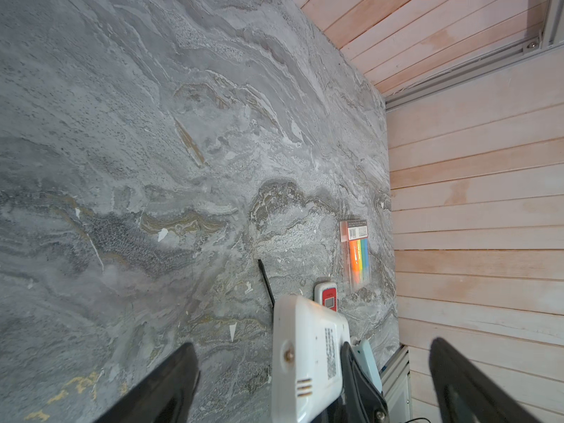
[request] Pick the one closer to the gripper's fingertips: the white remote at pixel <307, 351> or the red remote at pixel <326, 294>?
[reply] white remote
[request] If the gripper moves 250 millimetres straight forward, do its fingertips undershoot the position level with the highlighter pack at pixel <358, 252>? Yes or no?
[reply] yes
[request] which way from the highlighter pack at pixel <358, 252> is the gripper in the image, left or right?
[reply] left
